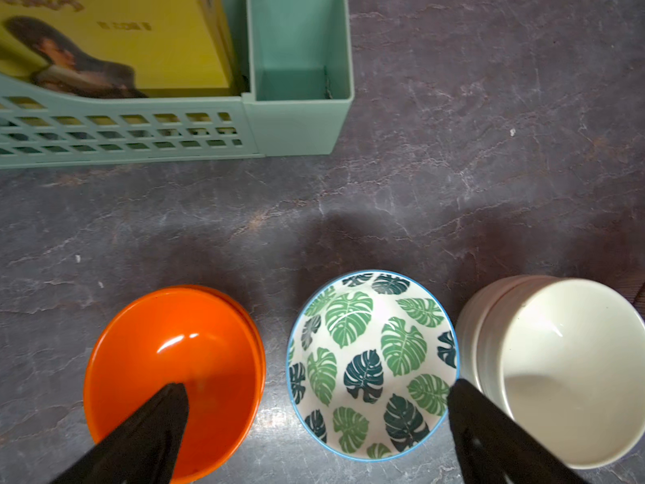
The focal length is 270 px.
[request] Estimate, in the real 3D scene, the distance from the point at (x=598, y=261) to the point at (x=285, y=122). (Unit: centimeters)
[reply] Around 33.9cm.
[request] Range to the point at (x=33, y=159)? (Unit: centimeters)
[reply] 21.8cm or so.
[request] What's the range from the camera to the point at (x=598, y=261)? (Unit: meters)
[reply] The camera is 0.286m from the point at (x=598, y=261).
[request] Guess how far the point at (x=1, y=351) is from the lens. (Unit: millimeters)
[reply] 222mm or so.
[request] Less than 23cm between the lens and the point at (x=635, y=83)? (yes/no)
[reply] no
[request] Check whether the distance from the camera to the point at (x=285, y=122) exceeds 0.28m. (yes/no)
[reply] no
